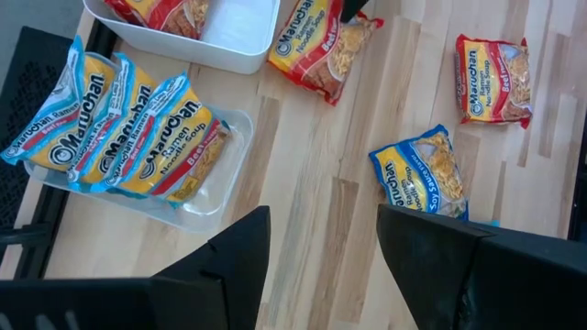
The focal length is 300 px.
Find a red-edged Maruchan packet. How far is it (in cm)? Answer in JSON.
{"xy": [318, 45], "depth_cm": 39.1}
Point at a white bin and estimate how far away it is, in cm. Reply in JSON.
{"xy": [237, 58], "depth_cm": 33.8}
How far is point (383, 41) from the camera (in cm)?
44.1
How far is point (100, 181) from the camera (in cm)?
27.8
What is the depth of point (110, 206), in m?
0.365
